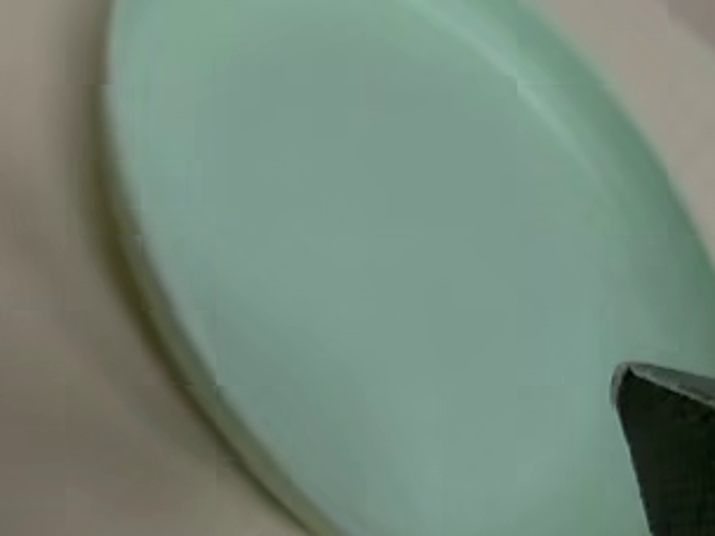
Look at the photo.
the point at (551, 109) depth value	30.7 cm
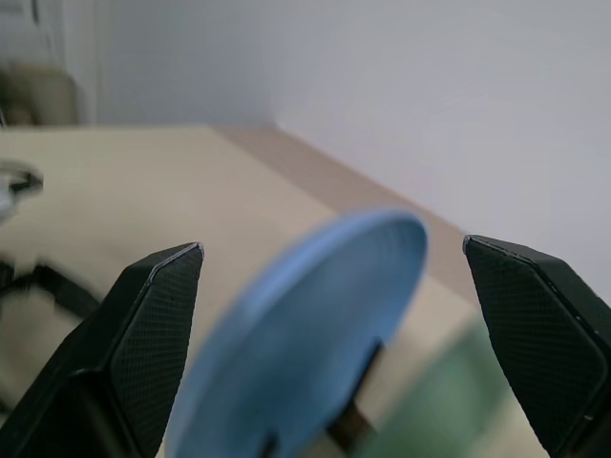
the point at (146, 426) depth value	6.6 cm
